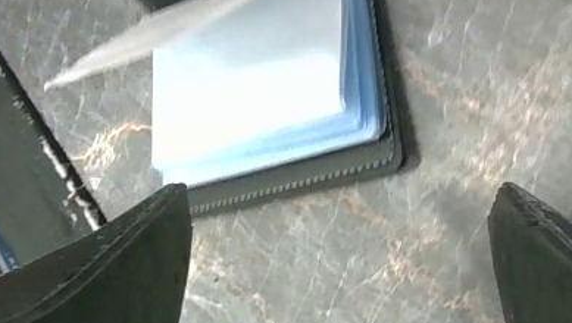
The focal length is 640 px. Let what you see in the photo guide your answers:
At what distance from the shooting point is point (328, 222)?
21.5 centimetres

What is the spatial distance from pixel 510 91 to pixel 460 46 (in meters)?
0.021

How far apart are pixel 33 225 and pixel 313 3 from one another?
19.9 centimetres

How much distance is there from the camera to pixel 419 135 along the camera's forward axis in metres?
0.194

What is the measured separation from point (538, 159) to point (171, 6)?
13.6 centimetres

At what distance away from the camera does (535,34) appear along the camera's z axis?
0.171 metres

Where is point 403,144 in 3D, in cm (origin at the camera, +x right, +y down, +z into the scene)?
(3.7, -0.5, 19.7)

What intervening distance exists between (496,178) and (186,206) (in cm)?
8.9

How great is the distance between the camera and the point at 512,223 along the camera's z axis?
0.418 ft

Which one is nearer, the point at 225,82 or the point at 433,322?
the point at 433,322

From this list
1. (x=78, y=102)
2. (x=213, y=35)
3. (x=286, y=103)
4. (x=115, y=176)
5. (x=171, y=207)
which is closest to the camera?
(x=171, y=207)

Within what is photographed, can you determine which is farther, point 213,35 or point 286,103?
point 213,35

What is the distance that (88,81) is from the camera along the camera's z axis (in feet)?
0.995

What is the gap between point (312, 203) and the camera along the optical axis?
21.9cm

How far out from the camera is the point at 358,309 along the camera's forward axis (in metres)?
0.206

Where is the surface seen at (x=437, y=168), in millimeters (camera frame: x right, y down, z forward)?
(46, 2, 190)

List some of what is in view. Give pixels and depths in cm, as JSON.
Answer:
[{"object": "light blue credit card", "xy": [263, 71], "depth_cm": 20.7}]

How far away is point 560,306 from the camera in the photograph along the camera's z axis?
0.324ft
